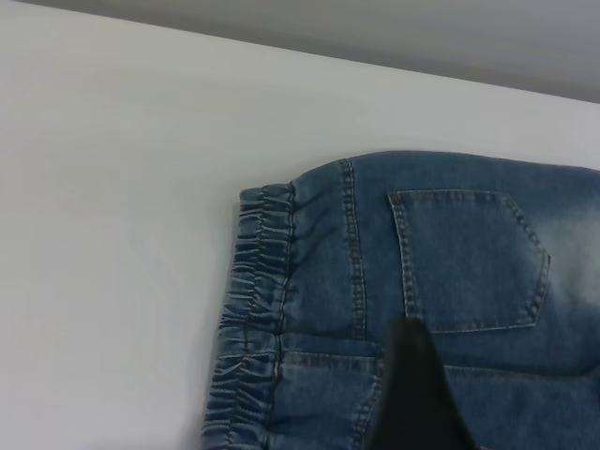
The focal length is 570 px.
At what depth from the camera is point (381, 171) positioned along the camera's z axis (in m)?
0.487

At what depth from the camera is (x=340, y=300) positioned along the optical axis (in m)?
0.427

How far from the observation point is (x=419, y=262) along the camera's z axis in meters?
0.464

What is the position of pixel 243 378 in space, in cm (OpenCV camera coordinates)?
(-4.2, 9.7, 38.4)

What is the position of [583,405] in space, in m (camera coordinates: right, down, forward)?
(0.203, 0.126, 0.424)

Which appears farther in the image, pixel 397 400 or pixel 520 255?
pixel 520 255

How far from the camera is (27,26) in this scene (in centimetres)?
49.9

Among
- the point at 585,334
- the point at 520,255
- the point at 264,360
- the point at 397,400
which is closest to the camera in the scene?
the point at 397,400

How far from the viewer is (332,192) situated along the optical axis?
465 mm

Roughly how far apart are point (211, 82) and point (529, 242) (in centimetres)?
31.1

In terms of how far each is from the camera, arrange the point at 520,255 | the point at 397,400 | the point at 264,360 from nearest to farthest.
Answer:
the point at 397,400 → the point at 264,360 → the point at 520,255

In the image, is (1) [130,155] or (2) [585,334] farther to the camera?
(1) [130,155]

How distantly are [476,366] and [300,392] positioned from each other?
141 mm

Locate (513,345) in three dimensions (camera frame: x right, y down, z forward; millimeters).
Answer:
(162, 88, 452)

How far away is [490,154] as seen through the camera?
542 millimetres

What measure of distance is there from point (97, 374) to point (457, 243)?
29.4cm

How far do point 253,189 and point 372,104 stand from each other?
0.549ft

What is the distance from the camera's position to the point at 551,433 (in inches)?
16.33

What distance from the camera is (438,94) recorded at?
0.563 metres

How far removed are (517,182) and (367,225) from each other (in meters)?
0.157

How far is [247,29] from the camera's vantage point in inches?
22.41

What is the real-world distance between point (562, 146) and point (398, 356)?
20.60 inches

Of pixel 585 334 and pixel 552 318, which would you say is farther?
pixel 552 318
